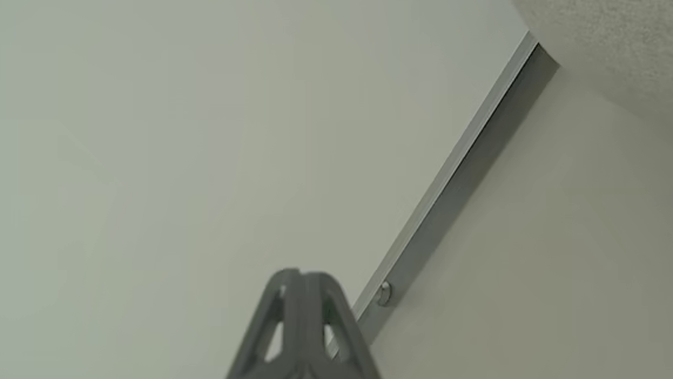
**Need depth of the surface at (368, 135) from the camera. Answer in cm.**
about 69.8 cm

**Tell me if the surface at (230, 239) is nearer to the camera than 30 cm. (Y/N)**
N

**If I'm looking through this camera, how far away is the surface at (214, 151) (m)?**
about 0.656 m

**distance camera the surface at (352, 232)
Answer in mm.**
about 757 mm

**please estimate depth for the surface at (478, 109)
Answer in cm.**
about 72.0 cm

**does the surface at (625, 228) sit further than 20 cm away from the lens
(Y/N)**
Y

